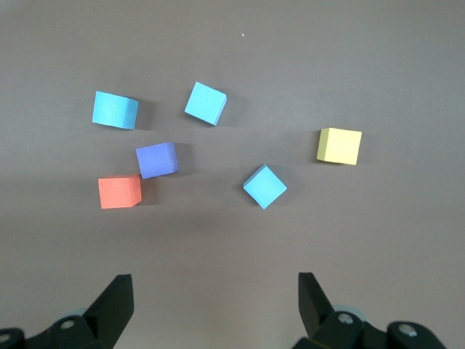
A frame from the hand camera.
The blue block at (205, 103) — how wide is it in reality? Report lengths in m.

approximately 0.063 meters

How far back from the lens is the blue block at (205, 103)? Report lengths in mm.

approximately 518 millimeters

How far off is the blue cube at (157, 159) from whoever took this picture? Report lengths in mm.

approximately 538 millimeters

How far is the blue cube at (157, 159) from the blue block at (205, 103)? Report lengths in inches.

approximately 5.5 inches

